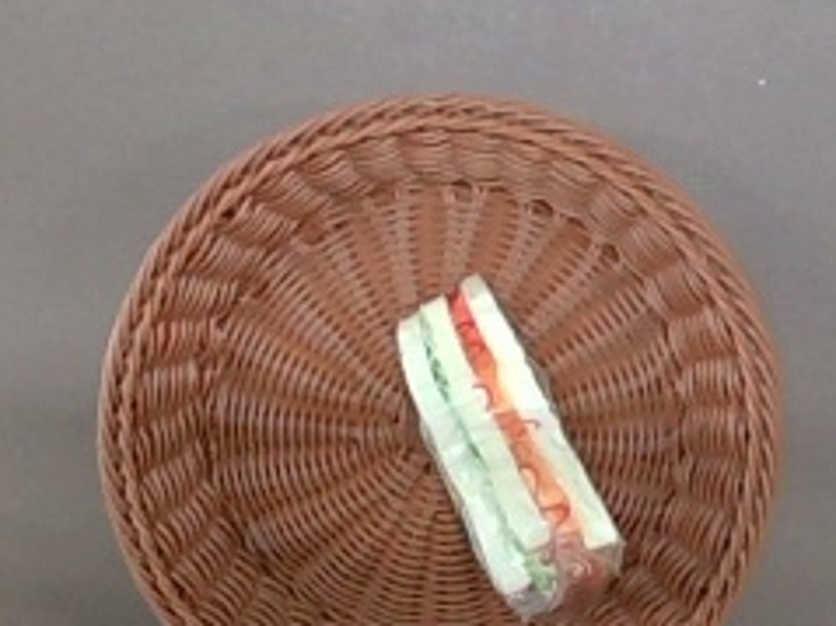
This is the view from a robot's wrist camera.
When resizing the outline of the basket at [218, 470] to match the sandwich, would a scale factor below 1 be an error?
[A] yes
[B] no
Answer: B
Should a person facing the camera turn right to look at the basket at [218, 470]?
[A] no
[B] yes
Answer: B
If the basket at [218, 470] were pushed directly toward the centre of the photo, which way would it move in the image, right or left?
[A] right
[B] left
Answer: A
When packing a bag, which of the sandwich or the basket at [218, 470] is the bulkier item to fit in?
[A] the sandwich
[B] the basket
Answer: B
